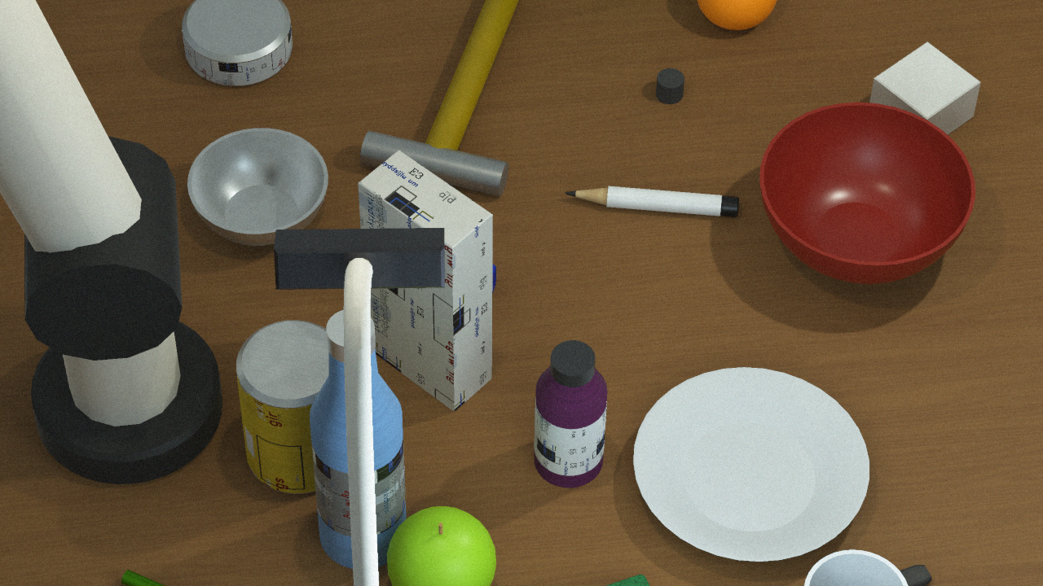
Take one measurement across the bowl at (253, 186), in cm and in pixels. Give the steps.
Actual size: about 10.0 cm
Opposite edges: (199, 215), (318, 153)
Size in pixels = sqrt((318 - 199)^2 + (215 - 153)^2) = 134 px
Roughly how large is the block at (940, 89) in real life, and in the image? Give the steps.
Actual size: about 7.4 cm
Opposite edges: (888, 68), (976, 104)
Size in pixels = sqrt((976 - 888)^2 + (104 - 68)^2) = 95 px
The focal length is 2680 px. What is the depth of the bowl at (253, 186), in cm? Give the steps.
Distance = focal length * actual size / size in pixels = 2680 * 10.0 / 134 = 200.0 cm
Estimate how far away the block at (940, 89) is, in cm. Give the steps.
Distance = focal length * actual size / size in pixels = 2680 * 7.4 / 95 = 208.8 cm
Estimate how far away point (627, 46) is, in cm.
213.5
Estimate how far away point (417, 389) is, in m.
1.922
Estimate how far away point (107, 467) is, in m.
1.849
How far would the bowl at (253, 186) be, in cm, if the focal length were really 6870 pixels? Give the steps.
Distance = focal length * actual size / size in pixels = 6870 * 10.0 / 134 = 512.7 cm
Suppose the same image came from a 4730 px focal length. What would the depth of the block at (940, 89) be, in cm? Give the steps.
Distance = focal length * actual size / size in pixels = 4730 * 7.4 / 95 = 368.4 cm
